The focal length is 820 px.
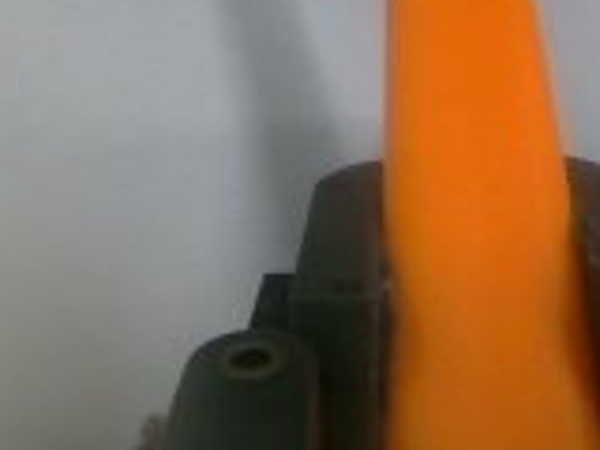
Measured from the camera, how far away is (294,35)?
199 mm

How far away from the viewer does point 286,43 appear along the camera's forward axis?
0.646ft

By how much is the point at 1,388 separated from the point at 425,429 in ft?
0.31

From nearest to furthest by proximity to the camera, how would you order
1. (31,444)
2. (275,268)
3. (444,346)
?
(444,346)
(31,444)
(275,268)

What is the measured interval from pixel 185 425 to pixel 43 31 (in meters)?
0.15

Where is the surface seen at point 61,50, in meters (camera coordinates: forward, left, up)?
(0.190, 0.053, 0.040)

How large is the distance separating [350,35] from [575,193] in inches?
4.63

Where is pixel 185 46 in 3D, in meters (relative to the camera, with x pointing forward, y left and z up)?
(0.193, 0.026, 0.042)

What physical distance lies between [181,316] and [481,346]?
87 mm

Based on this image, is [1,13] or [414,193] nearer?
[414,193]

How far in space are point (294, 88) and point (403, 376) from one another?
0.12 meters

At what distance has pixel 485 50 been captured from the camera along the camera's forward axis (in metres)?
0.09

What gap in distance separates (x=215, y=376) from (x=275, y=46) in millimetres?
137

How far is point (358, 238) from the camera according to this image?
0.09m

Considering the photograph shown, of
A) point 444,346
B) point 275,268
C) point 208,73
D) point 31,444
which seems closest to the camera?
point 444,346

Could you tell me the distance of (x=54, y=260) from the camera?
16.0 centimetres

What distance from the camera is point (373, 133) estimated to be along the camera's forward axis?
0.602ft

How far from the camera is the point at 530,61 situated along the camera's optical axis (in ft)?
0.30

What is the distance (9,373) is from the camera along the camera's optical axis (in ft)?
0.48

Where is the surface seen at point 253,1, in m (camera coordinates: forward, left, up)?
(0.204, 0.011, 0.056)

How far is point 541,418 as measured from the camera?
0.239ft

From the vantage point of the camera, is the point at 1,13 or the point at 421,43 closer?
the point at 421,43

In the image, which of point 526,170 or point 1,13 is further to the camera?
point 1,13
